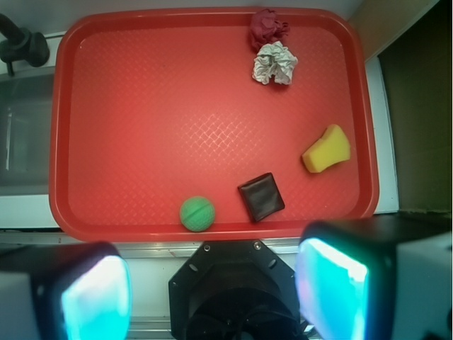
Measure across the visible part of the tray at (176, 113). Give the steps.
True size ≈ 40.0 cm
Edges: (51, 127), (371, 121)
Apparent size = √((371 - 51)² + (127 - 121)²) = 320 px
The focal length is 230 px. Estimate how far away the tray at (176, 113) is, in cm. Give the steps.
Distance from the camera = focal length · true size / apparent size = 230 · 40.0 / 320 = 28.8 cm
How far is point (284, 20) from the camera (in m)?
0.302
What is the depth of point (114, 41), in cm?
30.2
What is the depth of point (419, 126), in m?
0.260
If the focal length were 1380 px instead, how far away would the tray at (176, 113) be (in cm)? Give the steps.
Distance from the camera = focal length · true size / apparent size = 1380 · 40.0 / 320 = 172.5 cm
